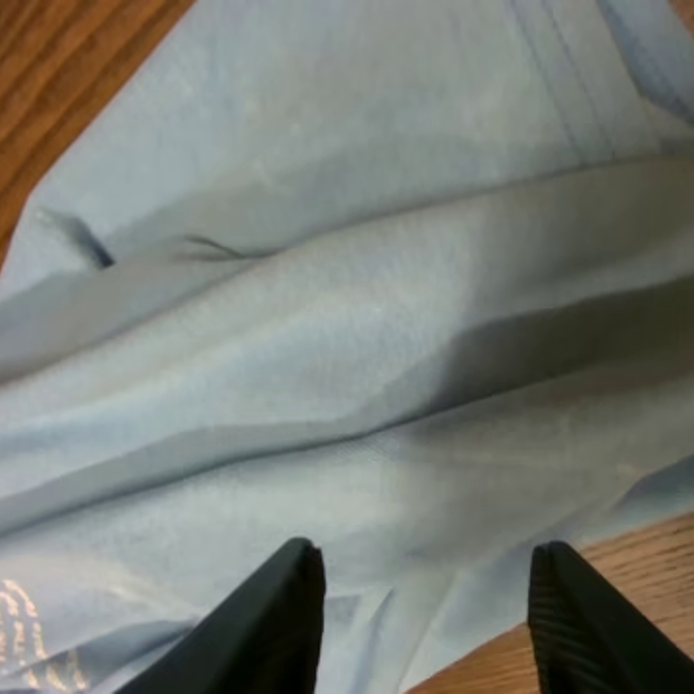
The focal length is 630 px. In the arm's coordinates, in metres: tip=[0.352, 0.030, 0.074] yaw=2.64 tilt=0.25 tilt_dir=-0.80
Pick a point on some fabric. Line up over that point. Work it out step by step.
Fabric: at (423, 317)
Where the gripper would land: (489, 392)
Gap right in the image: about -0.018 m
Gap up in the image: about 0.018 m
Image right, in the arm's axes = (cos(yaw), sin(yaw)) = (cos(2.64), sin(2.64)) = (-0.877, 0.481)
Image up, in the arm's axes = (-sin(yaw), cos(yaw)) = (-0.481, -0.877)
Move = gap right * image right + gap up * image up = -0.018 * (-0.877, 0.481) + 0.018 * (-0.481, -0.877) = (0.007, -0.024) m
Target = tip + move = (0.352, 0.030) + (0.007, -0.024) = (0.359, 0.006) m
Length of the move = sqrt(0.007^2 + (-0.024)^2) = 0.025 m
Lined up already (within 0.02 m)? 0.025 >= 0.02, so no
